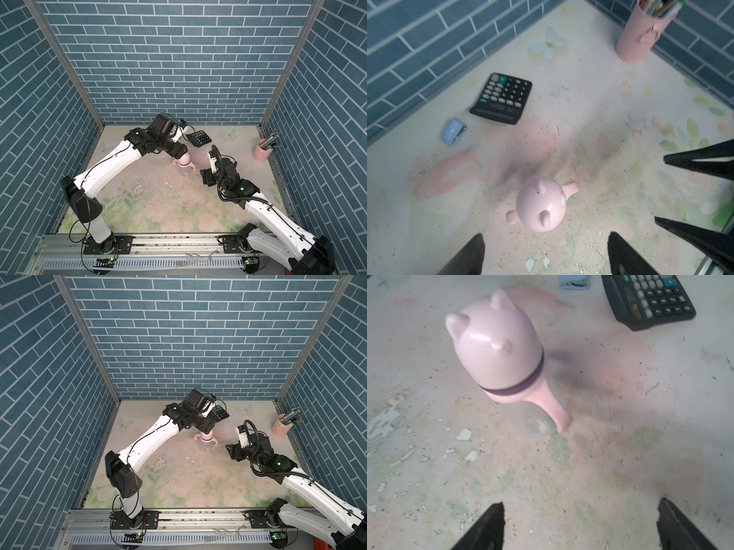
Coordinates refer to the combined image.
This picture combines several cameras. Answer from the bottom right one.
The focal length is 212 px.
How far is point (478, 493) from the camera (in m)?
0.28
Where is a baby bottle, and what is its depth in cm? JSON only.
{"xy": [500, 350], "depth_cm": 15.9}
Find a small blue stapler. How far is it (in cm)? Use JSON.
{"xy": [575, 277], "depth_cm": 41.5}
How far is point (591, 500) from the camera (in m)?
0.26
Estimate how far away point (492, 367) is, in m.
0.17
